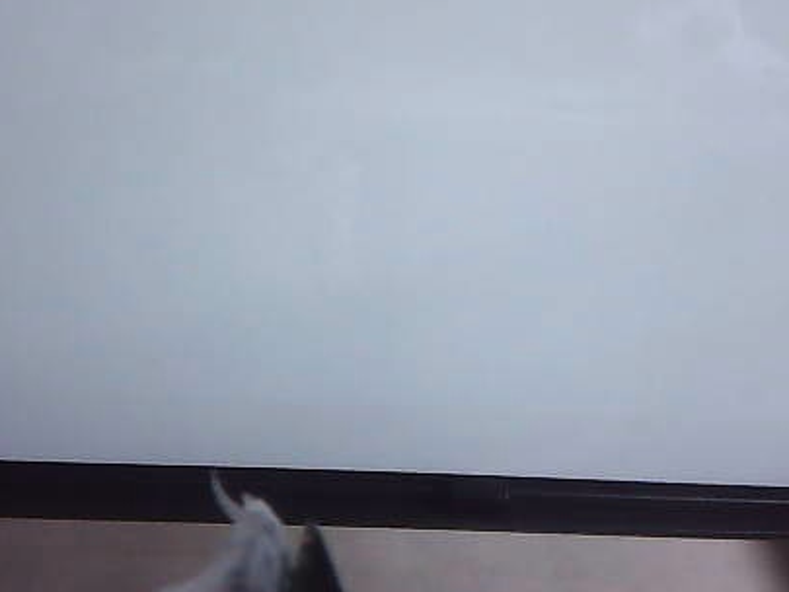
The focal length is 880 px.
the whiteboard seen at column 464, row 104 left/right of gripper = Right.
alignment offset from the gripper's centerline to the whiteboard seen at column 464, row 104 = 1.9in right, 2.8in down.
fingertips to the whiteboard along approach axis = 11.8in.
